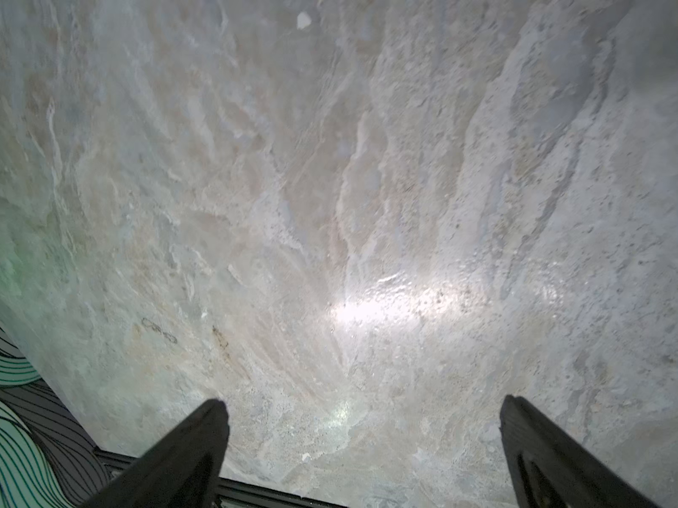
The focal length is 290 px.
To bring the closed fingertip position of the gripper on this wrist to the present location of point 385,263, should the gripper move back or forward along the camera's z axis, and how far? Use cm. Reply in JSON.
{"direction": "forward", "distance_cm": 11.0}

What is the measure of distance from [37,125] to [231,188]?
0.21 m

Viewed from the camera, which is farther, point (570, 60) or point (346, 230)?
point (346, 230)

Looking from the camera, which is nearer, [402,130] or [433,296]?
[402,130]

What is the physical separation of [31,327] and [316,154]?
609 mm

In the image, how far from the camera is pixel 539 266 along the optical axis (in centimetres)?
16.4

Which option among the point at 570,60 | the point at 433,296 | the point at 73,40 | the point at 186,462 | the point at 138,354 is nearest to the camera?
the point at 186,462

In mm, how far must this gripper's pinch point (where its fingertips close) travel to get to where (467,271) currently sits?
124

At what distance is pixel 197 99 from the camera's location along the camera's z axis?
210mm

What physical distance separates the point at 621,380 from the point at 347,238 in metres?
0.20

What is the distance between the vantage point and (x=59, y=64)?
24.5 cm

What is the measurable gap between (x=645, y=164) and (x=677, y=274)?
0.200 feet

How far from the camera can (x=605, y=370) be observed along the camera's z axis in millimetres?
171

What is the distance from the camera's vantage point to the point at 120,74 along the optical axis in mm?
227

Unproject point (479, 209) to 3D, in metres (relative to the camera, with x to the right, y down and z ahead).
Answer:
(0.084, -0.025, 0.165)

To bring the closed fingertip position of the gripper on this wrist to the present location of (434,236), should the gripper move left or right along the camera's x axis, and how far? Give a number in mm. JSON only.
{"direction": "right", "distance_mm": 56}

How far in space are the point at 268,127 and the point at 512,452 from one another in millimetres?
207

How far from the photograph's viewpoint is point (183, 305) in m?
0.32

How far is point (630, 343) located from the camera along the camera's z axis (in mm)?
161

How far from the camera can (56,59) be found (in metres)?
0.24

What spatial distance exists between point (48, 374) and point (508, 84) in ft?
2.79

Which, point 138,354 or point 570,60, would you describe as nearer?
point 570,60

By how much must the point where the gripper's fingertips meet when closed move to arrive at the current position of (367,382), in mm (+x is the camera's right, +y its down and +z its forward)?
(20, 60, 164)

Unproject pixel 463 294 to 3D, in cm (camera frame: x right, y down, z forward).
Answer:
(8.6, 2.5, 19.0)

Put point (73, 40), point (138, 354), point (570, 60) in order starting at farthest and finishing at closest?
point (138, 354)
point (73, 40)
point (570, 60)

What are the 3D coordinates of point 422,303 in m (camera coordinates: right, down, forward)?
(0.062, 0.034, 0.206)

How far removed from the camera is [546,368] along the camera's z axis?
0.608 feet
